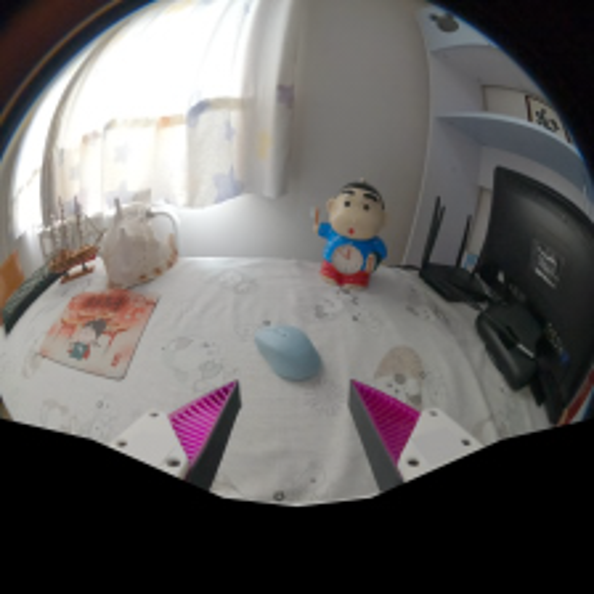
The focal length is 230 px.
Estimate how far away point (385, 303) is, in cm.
45.1
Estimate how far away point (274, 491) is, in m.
0.16
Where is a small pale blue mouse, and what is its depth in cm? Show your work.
Pixel: (290, 351)
Edge pixels: (271, 326), (307, 379)
Span in the image = √((307 − 271)² + (379 − 326)²) = 64 px
Actual span ≈ 8.4 cm
Distance from the camera = focal length × actual span ÷ span in the image = 230 × 8.4 ÷ 64 = 30.2 cm
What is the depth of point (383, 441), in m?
0.08
